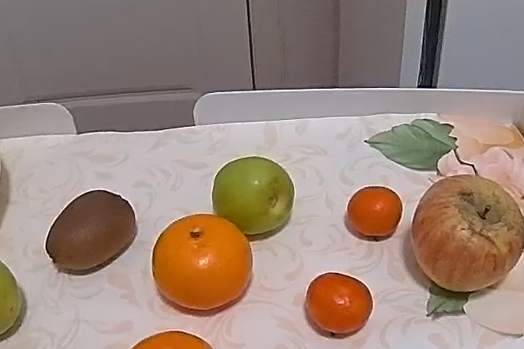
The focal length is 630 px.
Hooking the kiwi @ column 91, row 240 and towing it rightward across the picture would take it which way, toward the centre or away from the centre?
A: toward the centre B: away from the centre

A

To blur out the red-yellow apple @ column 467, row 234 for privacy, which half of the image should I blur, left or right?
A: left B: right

B

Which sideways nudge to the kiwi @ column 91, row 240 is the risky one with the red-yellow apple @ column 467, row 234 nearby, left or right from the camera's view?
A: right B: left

A

